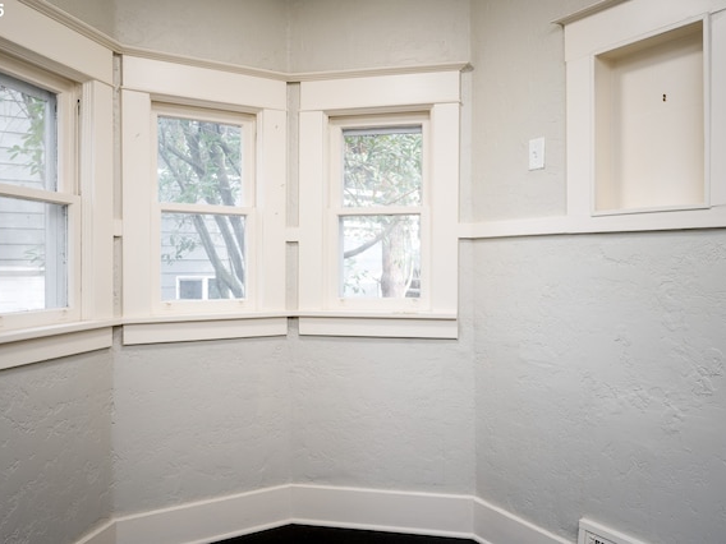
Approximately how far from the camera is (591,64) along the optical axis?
219 cm

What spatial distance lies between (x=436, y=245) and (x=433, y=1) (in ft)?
3.98

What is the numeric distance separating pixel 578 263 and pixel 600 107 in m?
0.63

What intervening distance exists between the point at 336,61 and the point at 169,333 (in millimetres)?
1601

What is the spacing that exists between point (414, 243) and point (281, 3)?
56.6 inches

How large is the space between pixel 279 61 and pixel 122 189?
41.2 inches

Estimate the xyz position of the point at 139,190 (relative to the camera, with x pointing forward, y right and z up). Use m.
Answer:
(2.53, -1.04, 0.38)

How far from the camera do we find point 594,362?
2.21m

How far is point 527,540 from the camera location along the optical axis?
246 cm

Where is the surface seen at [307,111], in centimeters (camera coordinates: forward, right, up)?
(283, -29, 83)

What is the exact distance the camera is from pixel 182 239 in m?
2.70

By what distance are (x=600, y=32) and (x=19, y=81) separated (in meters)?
2.29

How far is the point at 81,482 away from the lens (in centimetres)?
230

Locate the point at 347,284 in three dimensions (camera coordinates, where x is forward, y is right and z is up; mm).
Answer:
(2909, -86, -65)

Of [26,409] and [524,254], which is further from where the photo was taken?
[524,254]

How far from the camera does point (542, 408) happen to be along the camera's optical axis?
7.93 ft

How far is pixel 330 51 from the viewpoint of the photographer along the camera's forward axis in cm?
282

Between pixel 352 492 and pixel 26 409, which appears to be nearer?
pixel 26 409

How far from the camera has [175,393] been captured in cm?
261

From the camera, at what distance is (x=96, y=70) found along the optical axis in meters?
2.36

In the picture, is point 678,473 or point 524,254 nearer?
point 678,473
